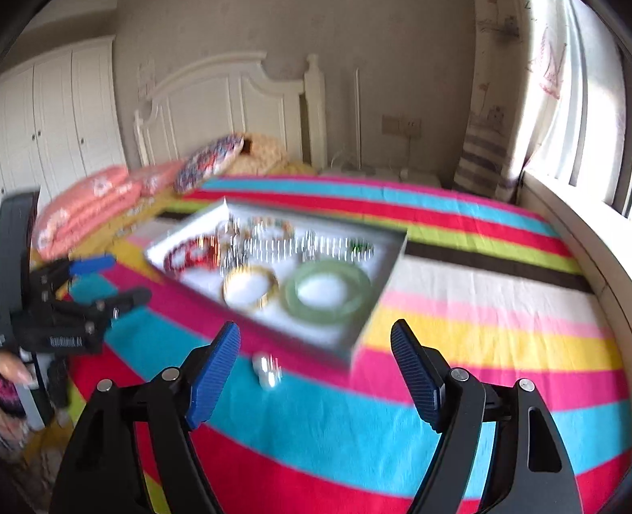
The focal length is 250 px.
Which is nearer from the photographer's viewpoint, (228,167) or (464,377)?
(464,377)

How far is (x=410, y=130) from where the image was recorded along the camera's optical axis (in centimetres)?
93.2

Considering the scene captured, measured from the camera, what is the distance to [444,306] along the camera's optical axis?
0.693 feet

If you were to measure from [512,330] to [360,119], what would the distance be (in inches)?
41.49

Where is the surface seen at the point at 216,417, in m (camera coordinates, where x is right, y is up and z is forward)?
(-0.071, -0.113, 0.141)

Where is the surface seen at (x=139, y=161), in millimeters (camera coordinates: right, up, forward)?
(-1518, 831, 1637)

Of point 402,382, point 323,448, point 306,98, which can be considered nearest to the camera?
point 323,448

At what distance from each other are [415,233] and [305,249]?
0.503 feet

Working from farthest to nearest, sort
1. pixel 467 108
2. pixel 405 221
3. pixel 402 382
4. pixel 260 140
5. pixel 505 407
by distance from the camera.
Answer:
pixel 260 140, pixel 467 108, pixel 405 221, pixel 402 382, pixel 505 407

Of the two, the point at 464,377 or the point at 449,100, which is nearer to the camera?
the point at 464,377

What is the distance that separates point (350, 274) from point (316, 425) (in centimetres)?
13.9

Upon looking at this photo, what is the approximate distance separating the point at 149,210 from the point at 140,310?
941 millimetres

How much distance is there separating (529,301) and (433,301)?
4.94 inches

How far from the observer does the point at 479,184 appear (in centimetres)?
65.1

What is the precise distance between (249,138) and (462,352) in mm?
1212

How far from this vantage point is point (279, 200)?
0.44 meters

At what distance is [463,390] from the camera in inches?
2.36

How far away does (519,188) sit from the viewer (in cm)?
47.0

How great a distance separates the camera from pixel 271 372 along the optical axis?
0.16 meters

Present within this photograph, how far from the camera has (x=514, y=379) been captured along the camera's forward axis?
136 millimetres

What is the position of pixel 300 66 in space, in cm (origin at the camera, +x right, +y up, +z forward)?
(-7.3, 88.7, 91.3)

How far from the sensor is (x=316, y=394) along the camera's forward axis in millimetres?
156
